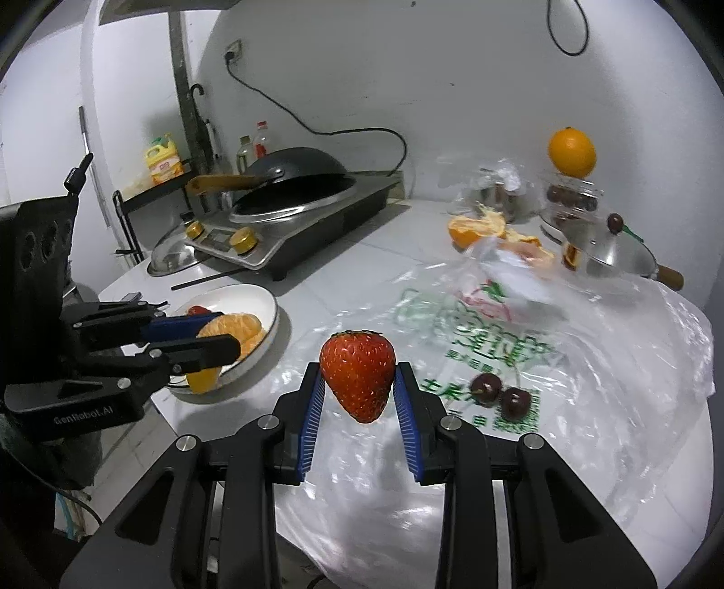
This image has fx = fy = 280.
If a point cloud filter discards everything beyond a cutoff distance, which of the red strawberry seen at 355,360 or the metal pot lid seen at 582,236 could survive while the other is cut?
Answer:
the red strawberry
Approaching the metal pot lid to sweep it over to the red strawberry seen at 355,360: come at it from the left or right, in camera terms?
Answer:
right
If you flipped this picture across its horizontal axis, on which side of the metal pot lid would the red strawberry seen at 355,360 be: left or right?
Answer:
left
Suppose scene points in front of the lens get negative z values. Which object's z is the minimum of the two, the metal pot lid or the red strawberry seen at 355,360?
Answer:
the metal pot lid
